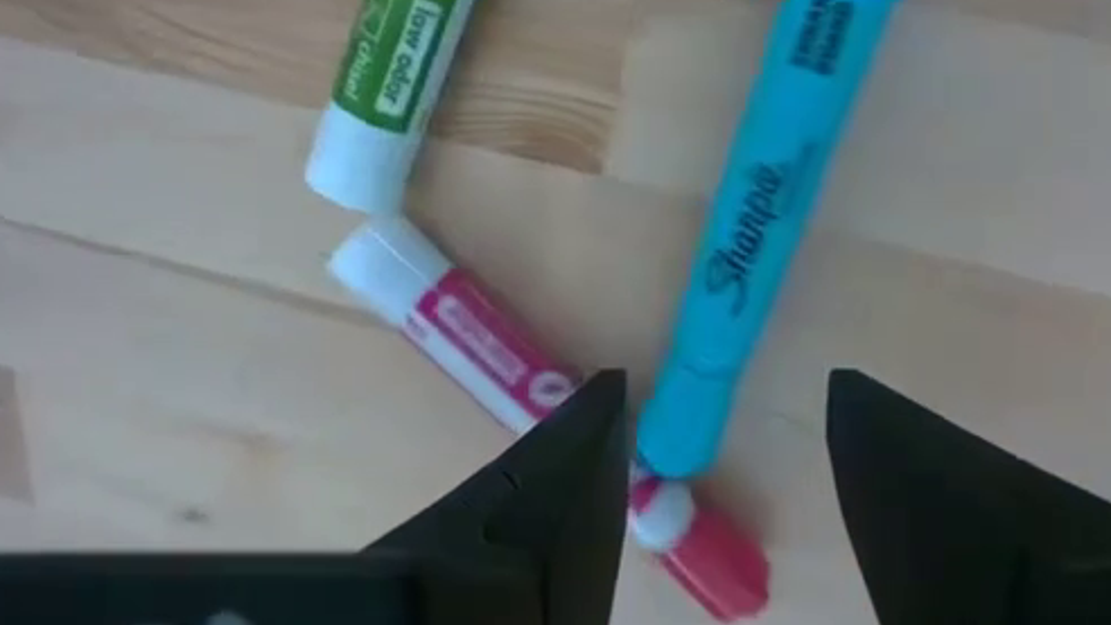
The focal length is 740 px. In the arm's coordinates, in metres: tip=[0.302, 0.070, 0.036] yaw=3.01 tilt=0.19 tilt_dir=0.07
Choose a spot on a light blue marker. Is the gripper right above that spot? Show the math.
Light blue marker: pixel (768, 195)
Spot straight below the gripper: (738, 334)
Offset right in the image ≈ 0.004 m
Offset up in the image ≈ 0.025 m
Image right, in the arm's axes = (cos(yaw), sin(yaw)) = (cos(3.01), sin(3.01)) = (-0.991, 0.131)
Image up, in the arm's axes = (-sin(yaw), cos(yaw)) = (-0.131, -0.991)
Move = offset right × image right + offset up × image up = 0.004 × (-0.991, 0.131) + 0.025 × (-0.131, -0.991) = (-0.007, -0.024) m
Target = tip + move = (0.302, 0.070) + (-0.007, -0.024) = (0.295, 0.046) m
Distance to move = √((-0.007)² + (-0.024)²) = 0.025 m
Lined up (within 0.02 m)? 0.025 ≥ 0.02, so no
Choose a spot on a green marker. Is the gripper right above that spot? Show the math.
Green marker: pixel (412, 16)
Spot straight below the gripper: (738, 334)
Offset right in the image ≈ -0.055 m
Offset up in the image ≈ 0.051 m
Image right, in the arm's axes = (cos(yaw), sin(yaw)) = (cos(3.01), sin(3.01)) = (-0.991, 0.131)
Image up, in the arm's axes = (-sin(yaw), cos(yaw)) = (-0.131, -0.991)
Move = offset right × image right + offset up × image up = -0.055 × (-0.991, 0.131) + 0.051 × (-0.131, -0.991) = (0.048, -0.058) m
Target = tip + move = (0.302, 0.070) + (0.048, -0.058) = (0.350, 0.012) m
Distance to move = √(0.048² + (-0.058)²) = 0.075 m
Lined up (within 0.02 m)? 0.075 ≥ 0.02, so no
